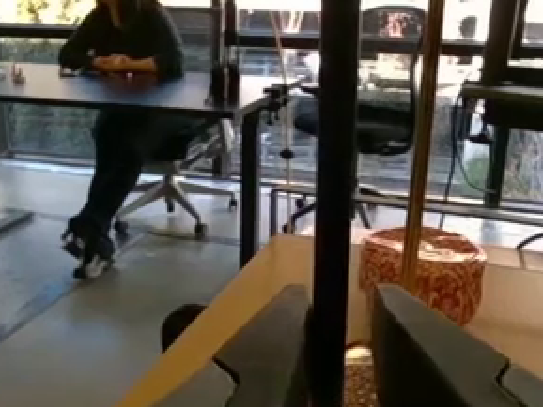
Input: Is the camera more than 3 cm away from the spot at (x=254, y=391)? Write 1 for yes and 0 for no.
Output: 1
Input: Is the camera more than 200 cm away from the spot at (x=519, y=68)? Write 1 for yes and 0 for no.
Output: 0
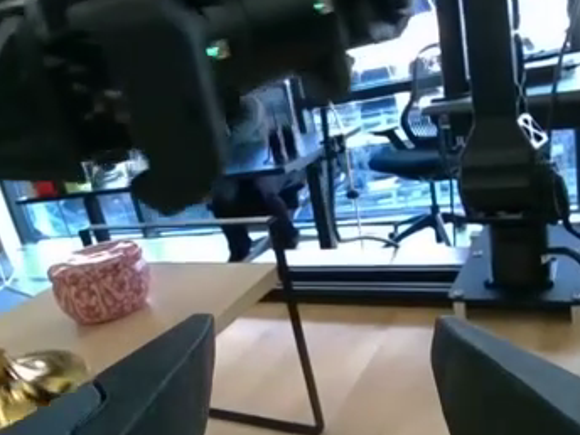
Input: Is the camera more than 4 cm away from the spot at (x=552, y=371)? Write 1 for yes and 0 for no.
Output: 1
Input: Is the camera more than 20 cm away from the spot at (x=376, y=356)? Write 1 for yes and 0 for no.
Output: 1
